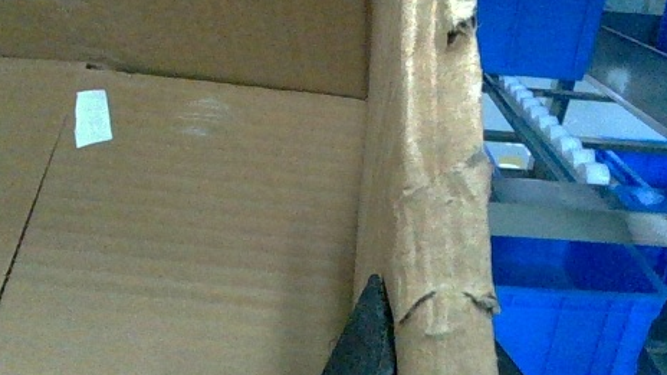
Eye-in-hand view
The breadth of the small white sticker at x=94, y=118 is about 1.8 centimeters.
